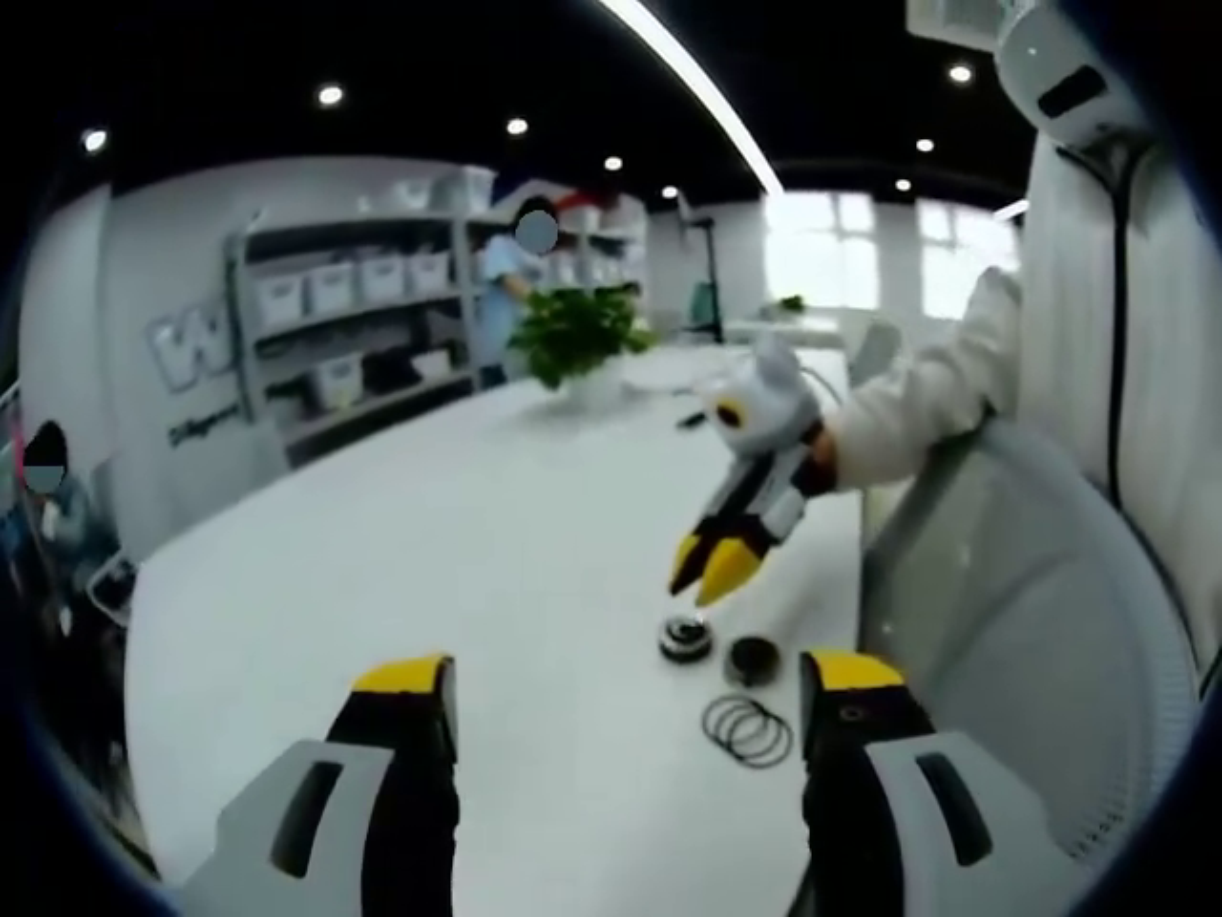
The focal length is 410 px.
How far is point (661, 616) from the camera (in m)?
0.336
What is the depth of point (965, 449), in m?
0.274
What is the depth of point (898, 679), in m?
0.078
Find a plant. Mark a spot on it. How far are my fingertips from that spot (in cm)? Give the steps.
Where the fingertips would meet: at (632, 659), depth: about 11.6 cm
Plant: at (569, 333), depth: about 87.3 cm
Ahead = object depth - fingertip depth = 87.3 - 11.6 = 75.7 cm
Right of the fingertips: about -11.8 cm
Down from the fingertips: about -36.1 cm
Distance = sqrt(ahead^2 + right^2 + down^2) = sqrt(75.7^2 + (-11.8)^2 + (-36.1)^2) = 84.7 cm
